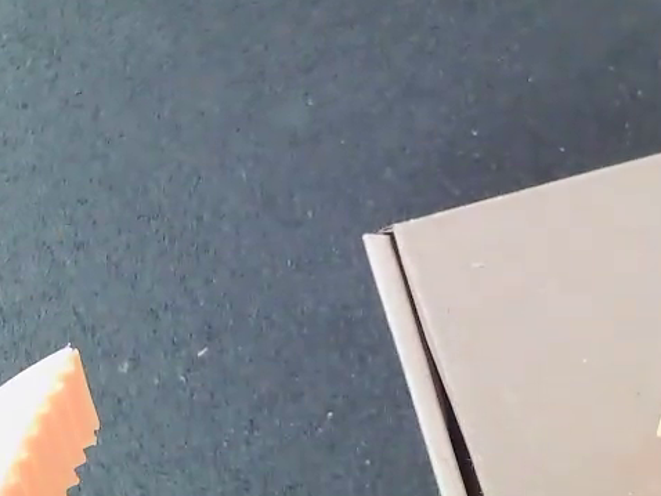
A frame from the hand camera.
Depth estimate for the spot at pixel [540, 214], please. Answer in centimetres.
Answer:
~18.4 centimetres.
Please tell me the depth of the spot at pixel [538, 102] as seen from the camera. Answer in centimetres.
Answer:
~27.8 centimetres.
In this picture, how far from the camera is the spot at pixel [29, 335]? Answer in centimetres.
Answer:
~28.4 centimetres.
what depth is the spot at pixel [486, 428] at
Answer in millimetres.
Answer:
~176 millimetres.
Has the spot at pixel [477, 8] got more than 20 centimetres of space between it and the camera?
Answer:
Yes.
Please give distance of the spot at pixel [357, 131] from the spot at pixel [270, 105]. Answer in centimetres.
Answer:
~3.5 centimetres.
